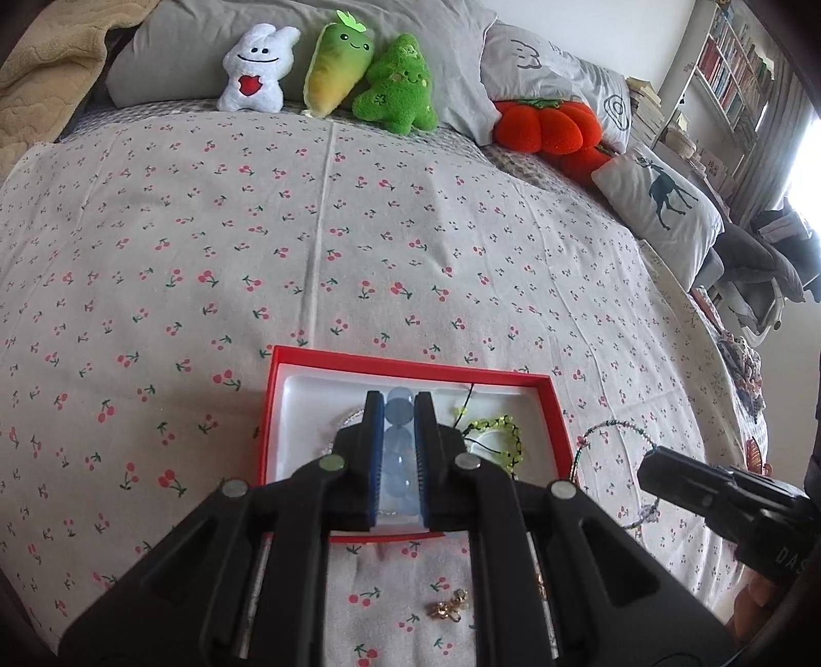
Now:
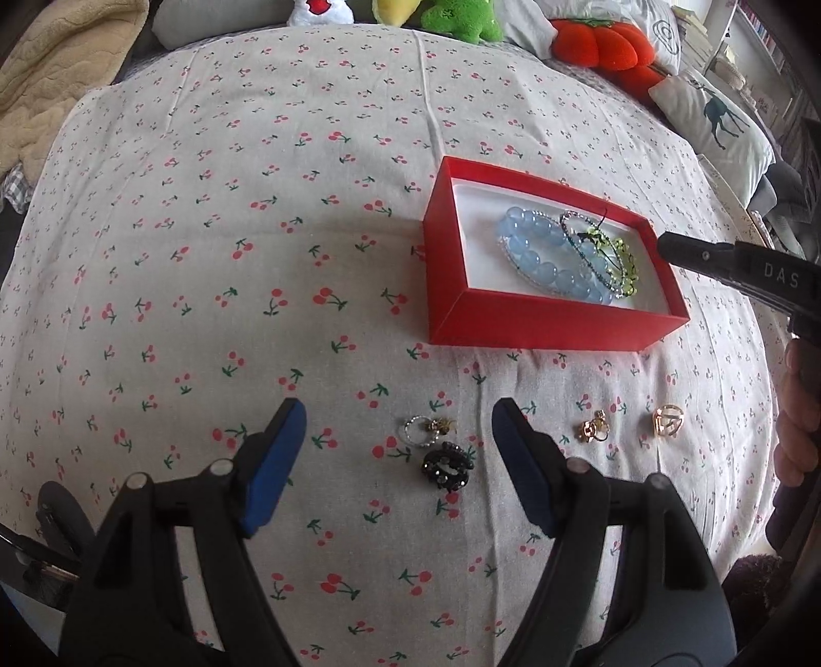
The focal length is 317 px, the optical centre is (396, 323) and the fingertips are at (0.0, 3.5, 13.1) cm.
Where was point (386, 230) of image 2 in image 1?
[230, 408]
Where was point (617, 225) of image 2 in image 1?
[506, 391]
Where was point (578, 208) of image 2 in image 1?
[449, 382]
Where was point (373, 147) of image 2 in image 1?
[239, 294]
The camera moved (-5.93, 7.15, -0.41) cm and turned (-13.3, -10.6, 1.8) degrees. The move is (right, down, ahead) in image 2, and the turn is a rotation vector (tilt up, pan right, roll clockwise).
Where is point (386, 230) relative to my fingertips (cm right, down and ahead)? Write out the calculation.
In image 1: (230, 408)
Lens distortion: too large to triangulate
Estimated depth ≈ 19.5 cm
Right of the camera ≈ -0.7 cm
Down from the camera ≈ -5.9 cm
From the fingertips = (right, down, depth) - fingertips = (-0.7, -5.9, 19.5) - (0.0, 3.5, 13.1) = (-0.7, -9.4, 6.4) cm
Between the fingers? no
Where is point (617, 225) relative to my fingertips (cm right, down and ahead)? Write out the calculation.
In image 1: (506, 391)
Lens distortion: too large to triangulate
Estimated depth ≈ 18.9 cm
Right of the camera ≈ 16.8 cm
Down from the camera ≈ -7.5 cm
From the fingertips = (right, down, depth) - fingertips = (16.8, -7.5, 18.9) - (0.0, 3.5, 13.1) = (16.8, -11.0, 5.8) cm
Between the fingers? no
